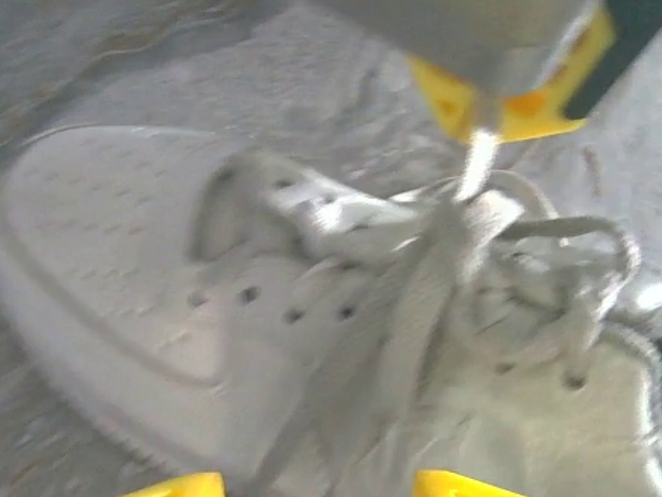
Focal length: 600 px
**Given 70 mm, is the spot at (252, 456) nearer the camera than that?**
No.

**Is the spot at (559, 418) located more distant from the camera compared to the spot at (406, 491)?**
No.

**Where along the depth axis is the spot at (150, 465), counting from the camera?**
192 mm.

